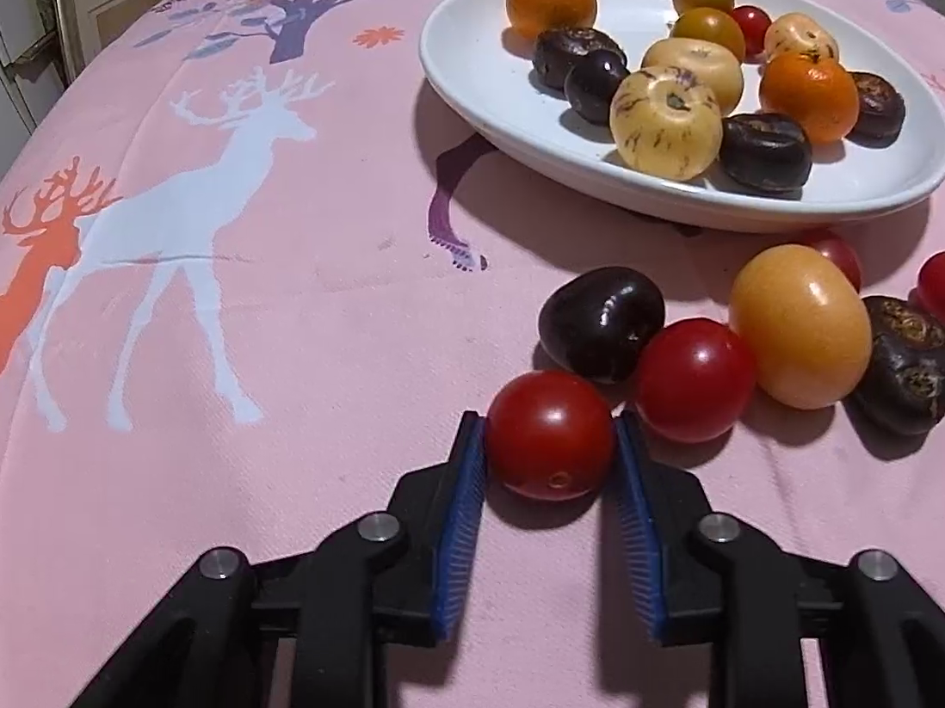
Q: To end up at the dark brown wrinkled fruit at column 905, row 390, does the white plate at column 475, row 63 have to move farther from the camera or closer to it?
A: closer
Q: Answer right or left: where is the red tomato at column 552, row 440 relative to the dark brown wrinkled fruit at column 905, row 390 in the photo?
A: left
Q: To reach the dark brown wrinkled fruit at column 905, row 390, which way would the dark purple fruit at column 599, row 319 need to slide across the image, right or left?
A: right
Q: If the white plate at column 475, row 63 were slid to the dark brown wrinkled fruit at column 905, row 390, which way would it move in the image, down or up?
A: down
